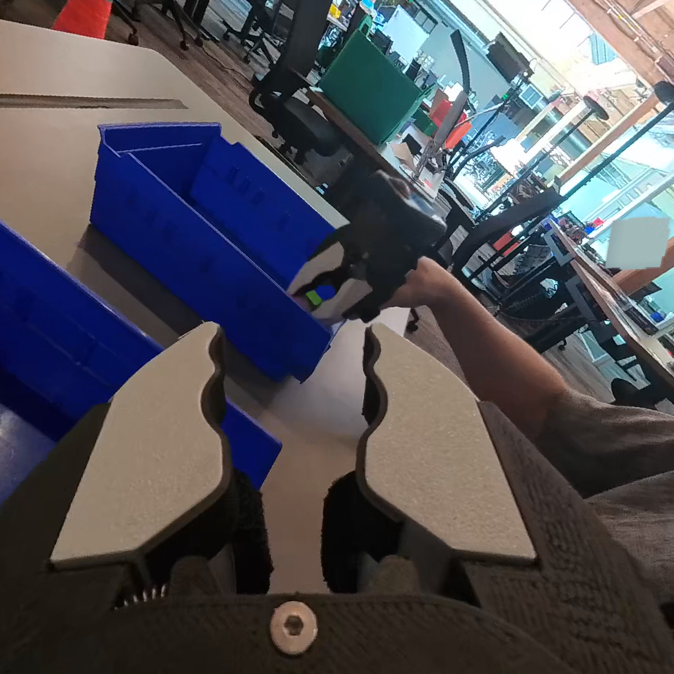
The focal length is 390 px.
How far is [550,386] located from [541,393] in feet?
0.051

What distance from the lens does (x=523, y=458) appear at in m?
0.081

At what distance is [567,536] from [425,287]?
0.402 meters

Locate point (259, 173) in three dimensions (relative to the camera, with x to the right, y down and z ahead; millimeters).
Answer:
(-106, -216, 527)

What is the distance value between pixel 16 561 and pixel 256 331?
1.139 ft

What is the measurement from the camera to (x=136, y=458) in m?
0.073

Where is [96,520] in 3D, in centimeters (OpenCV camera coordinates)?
(-4.1, 3.1, 6.1)

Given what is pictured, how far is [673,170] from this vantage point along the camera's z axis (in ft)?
17.499

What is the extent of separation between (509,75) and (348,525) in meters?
2.994

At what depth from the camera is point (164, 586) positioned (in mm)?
62

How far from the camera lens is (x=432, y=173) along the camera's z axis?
2.423 m

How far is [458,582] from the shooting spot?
6.2cm

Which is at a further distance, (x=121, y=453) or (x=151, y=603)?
(x=121, y=453)

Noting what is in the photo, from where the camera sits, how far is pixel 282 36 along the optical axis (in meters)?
4.221

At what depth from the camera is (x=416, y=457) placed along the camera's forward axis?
7.9 centimetres

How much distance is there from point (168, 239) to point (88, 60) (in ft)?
1.595

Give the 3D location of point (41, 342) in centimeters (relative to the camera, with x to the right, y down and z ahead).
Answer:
(-19.5, 0.4, 23.9)

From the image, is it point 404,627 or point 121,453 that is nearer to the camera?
point 404,627

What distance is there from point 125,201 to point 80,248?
0.066 metres

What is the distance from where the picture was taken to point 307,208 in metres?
0.533
